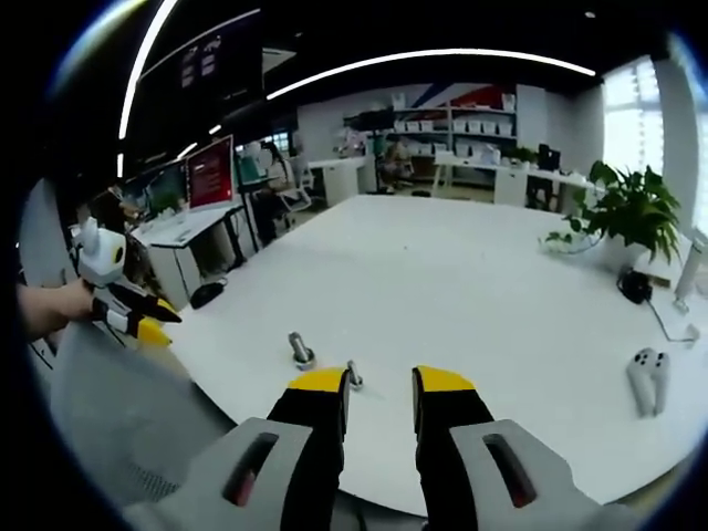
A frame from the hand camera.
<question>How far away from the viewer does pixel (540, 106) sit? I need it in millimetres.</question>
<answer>about 3197 millimetres</answer>
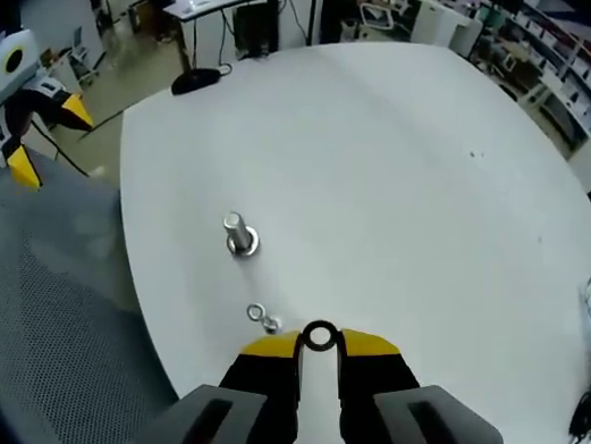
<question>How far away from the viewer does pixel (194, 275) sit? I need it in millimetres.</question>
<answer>about 254 millimetres</answer>
